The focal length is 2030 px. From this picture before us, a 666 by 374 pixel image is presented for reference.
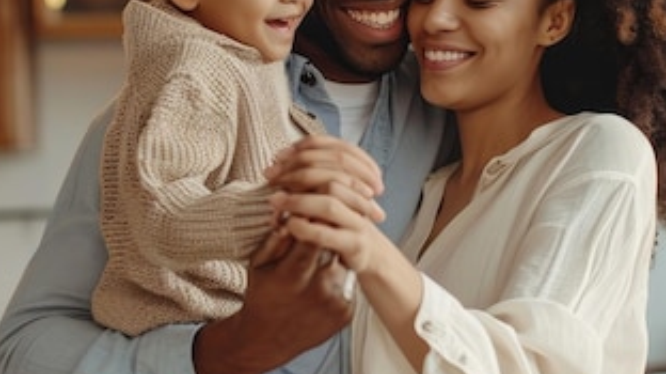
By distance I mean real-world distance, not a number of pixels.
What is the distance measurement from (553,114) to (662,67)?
15 cm

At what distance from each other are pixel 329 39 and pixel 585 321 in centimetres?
54

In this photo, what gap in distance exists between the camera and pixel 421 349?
5.89ft

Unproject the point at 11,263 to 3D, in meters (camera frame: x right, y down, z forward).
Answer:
(-0.88, 0.21, 5.59)

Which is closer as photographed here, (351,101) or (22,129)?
(351,101)

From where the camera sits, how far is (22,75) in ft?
17.8

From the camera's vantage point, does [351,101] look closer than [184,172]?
No

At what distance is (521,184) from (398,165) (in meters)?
0.27

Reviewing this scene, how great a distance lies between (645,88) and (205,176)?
521 millimetres

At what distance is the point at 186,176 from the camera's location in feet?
6.21

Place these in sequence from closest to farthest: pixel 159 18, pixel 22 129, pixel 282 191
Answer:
pixel 282 191 < pixel 159 18 < pixel 22 129

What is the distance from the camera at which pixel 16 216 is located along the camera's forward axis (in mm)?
5584

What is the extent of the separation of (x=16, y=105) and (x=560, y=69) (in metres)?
3.32

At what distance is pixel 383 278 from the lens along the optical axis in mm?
1751

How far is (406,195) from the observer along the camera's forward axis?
7.51ft

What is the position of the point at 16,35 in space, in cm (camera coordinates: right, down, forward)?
(-84, -40, 540)

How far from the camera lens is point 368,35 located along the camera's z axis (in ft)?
7.34

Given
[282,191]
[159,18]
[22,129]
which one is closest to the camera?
[282,191]

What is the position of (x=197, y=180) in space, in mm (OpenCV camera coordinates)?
(-126, -6, 1888)

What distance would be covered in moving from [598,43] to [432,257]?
1.00 ft

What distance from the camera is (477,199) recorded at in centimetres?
211

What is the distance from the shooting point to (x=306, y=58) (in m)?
2.31

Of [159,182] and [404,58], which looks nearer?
[159,182]
